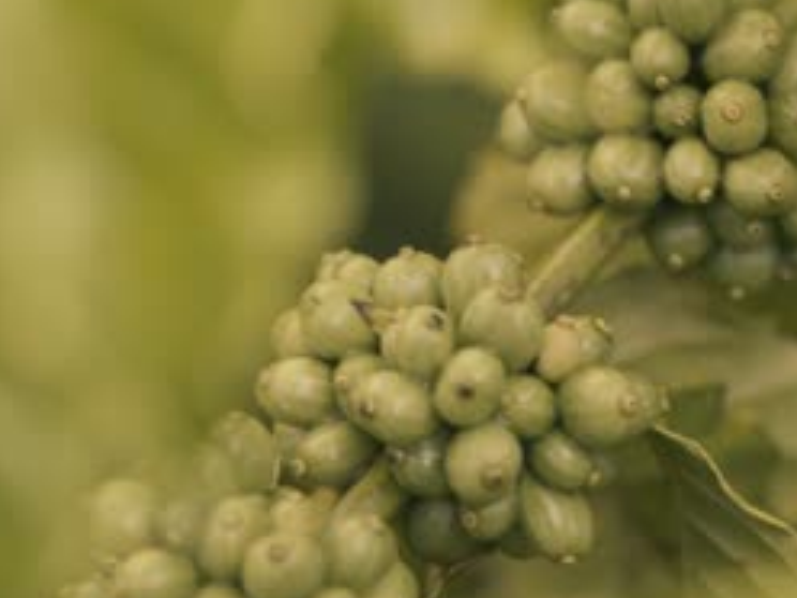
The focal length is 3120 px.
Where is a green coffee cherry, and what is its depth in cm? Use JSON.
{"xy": [608, 406], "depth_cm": 38.2}
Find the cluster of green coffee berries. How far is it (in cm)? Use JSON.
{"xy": [695, 107], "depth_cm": 41.2}
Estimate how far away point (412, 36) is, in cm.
48.9
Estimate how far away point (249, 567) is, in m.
0.366
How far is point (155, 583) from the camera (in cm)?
37.0
